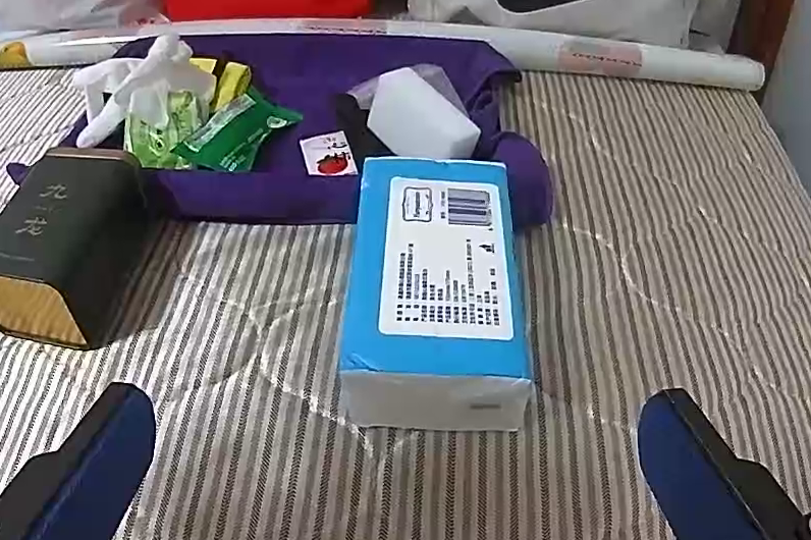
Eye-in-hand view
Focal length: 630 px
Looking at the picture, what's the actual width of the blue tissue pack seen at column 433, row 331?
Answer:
87 millimetres
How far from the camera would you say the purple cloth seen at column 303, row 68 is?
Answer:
557 millimetres
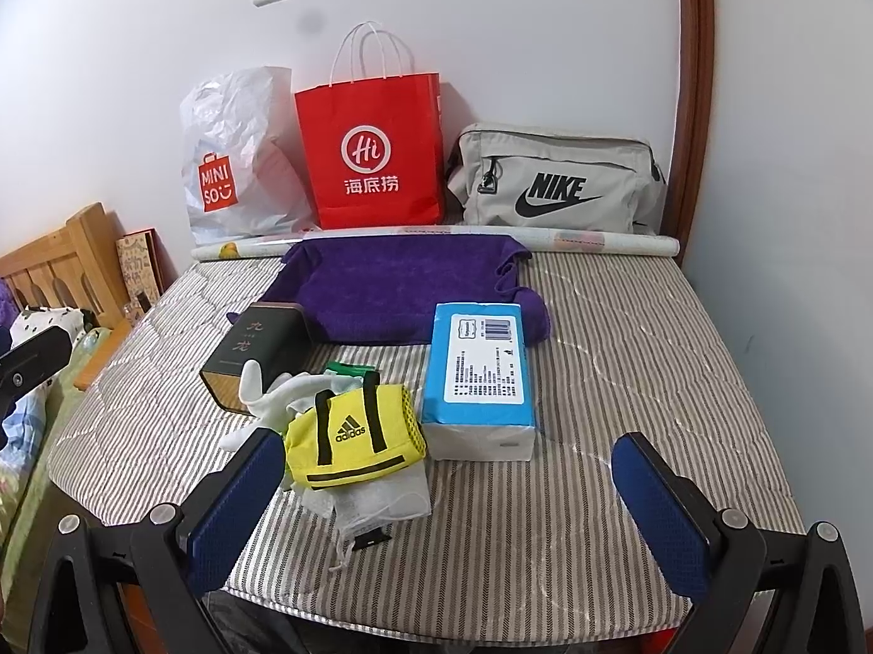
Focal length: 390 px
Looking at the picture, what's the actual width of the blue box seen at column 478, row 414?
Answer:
88 millimetres
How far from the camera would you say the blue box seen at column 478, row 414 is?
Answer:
294 millimetres
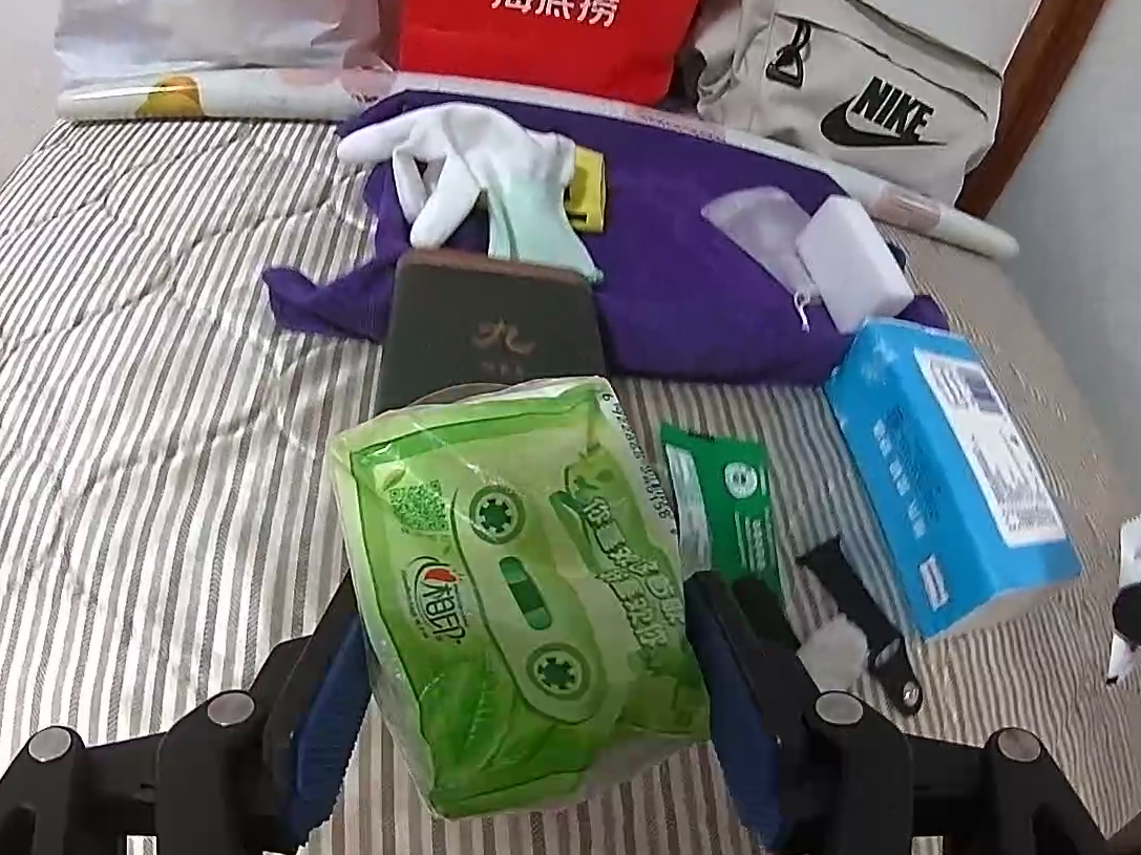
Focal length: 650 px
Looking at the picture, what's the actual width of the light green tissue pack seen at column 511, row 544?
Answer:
53 millimetres
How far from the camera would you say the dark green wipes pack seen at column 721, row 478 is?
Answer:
278 millimetres
